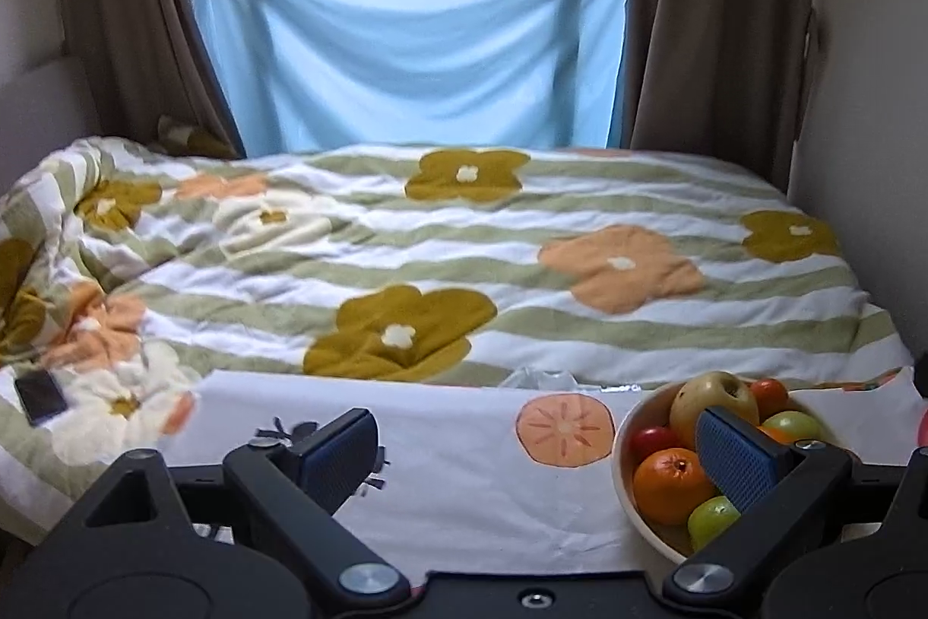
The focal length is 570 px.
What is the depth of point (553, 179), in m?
1.26
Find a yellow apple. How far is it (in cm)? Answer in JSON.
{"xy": [708, 389], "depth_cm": 41.2}
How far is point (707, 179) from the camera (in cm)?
131.8
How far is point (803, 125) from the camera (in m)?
1.42
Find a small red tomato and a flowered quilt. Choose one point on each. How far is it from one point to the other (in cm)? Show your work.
Small red tomato: at (650, 441), depth ≈ 41.3 cm
Flowered quilt: at (126, 269), depth ≈ 91.8 cm
Difference in the image plane ≈ 92.0 cm
Depth difference = 91.8 - 41.3 = 50.5 cm
Total distance = √(difference in the image plane² + depth difference²) = √(92.0² + 50.5²) = 104.9 cm
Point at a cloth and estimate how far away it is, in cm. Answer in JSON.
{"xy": [337, 39], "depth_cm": 148.0}
